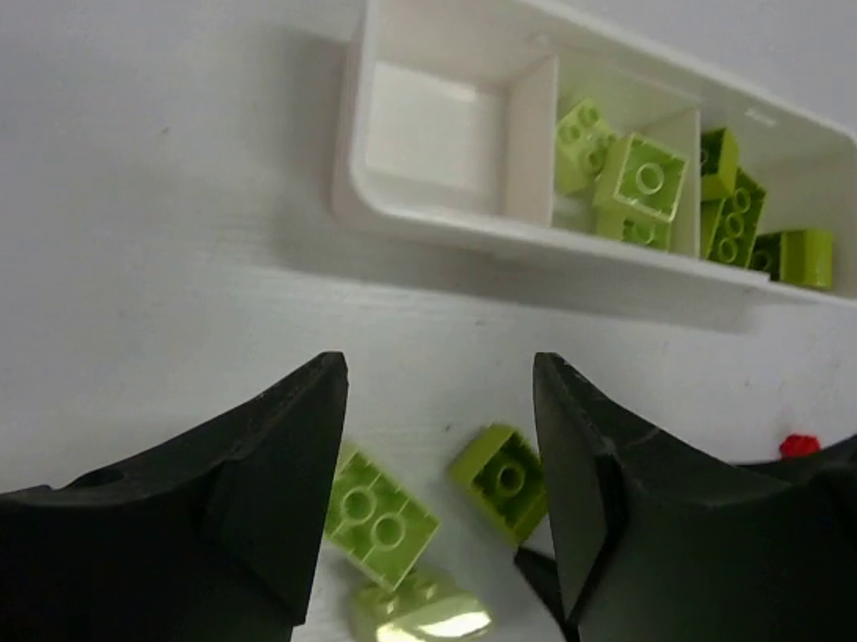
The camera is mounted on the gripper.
Operator: If the green brick located at (585, 137) were packed so it is in the same image column as the green lego located at (417, 622), would that mean pushing it left?
[A] yes
[B] no
Robot: [A]
Operator: Should an alarm that triggers when the green brick located at (585, 137) is right of the gripper in the camera view stay silent?
[A] yes
[B] no
Robot: [B]
